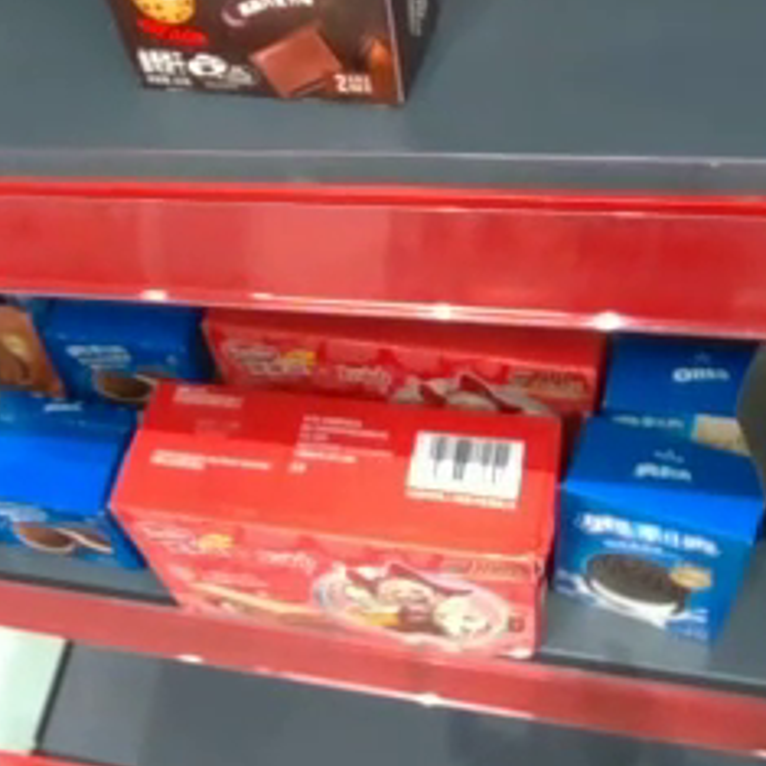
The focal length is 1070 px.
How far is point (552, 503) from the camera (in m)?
0.548
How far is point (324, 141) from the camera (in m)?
0.318
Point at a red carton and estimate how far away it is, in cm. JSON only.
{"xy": [340, 516], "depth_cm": 56.7}
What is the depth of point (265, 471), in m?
0.592
